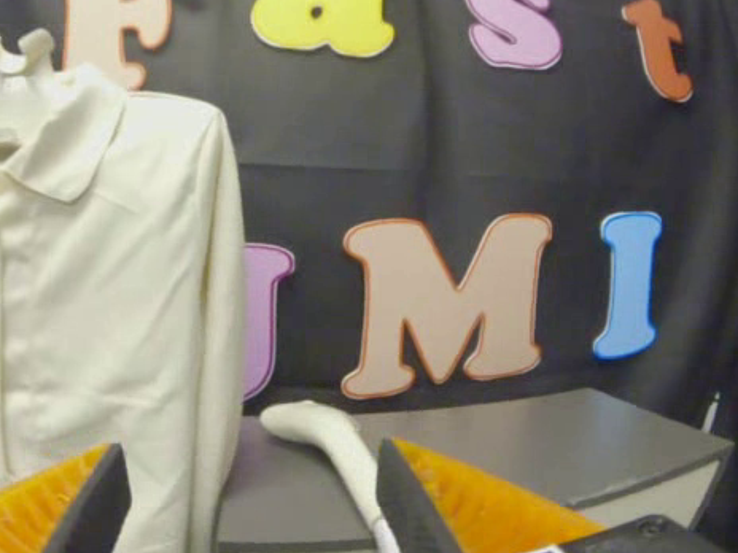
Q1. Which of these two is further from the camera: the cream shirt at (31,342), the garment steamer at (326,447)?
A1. The garment steamer, it's more distant.

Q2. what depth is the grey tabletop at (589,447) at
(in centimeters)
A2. About 52.6 cm from the camera.

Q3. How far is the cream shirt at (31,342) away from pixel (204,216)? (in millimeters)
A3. Best guess: 182 mm.

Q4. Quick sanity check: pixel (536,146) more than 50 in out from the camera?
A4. no

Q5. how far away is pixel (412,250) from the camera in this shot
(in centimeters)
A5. Approximately 76.8 cm.

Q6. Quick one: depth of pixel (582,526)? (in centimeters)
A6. Its depth is about 10.2 cm.

